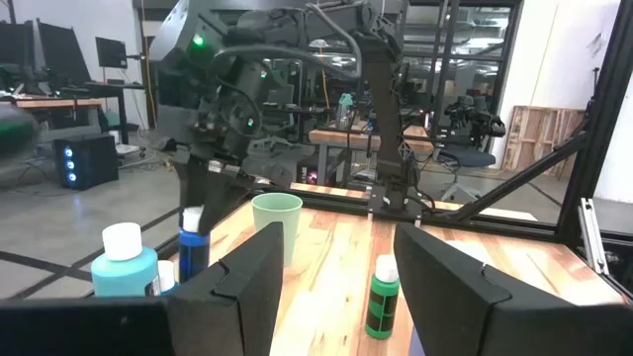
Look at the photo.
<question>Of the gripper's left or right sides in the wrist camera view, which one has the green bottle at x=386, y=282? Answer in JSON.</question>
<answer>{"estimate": "right"}</answer>
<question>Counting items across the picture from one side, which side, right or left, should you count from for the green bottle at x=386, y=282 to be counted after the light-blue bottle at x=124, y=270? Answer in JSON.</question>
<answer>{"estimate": "left"}</answer>
